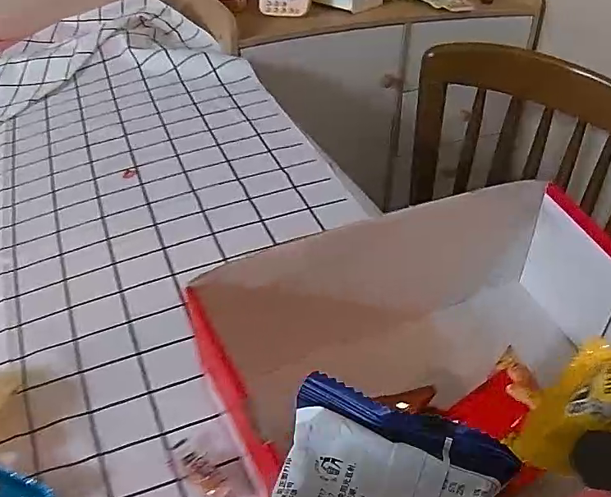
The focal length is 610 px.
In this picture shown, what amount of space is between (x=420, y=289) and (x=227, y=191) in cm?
24.9

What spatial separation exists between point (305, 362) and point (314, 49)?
628mm

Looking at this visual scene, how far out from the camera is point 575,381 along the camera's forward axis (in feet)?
0.614

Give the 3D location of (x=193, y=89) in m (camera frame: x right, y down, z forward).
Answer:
(-0.152, -0.218, 0.806)

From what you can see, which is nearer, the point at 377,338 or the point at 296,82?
the point at 377,338

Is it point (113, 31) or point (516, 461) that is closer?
point (516, 461)

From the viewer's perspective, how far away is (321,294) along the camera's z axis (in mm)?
418

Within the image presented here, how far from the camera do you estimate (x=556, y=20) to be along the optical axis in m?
1.061

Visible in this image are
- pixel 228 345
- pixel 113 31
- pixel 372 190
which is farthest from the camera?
pixel 372 190

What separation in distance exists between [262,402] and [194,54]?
1.949ft

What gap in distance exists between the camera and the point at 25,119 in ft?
2.563

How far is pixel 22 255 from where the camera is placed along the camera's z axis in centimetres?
56.0

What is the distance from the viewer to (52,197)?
631mm

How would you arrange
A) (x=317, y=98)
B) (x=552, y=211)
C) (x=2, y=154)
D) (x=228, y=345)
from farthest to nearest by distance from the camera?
1. (x=317, y=98)
2. (x=2, y=154)
3. (x=552, y=211)
4. (x=228, y=345)

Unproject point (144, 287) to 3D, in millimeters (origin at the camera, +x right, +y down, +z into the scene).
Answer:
(-139, 30, 521)

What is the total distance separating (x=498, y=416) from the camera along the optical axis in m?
0.343

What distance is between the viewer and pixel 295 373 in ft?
1.447

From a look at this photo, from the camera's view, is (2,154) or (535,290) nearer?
(535,290)

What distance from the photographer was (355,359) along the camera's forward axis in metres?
0.450

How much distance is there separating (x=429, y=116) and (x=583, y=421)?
85.1cm

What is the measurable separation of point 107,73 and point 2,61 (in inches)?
7.77

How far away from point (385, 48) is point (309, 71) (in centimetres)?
14.0

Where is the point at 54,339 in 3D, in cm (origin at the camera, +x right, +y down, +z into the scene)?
(-20.9, 6.8, 47.7)
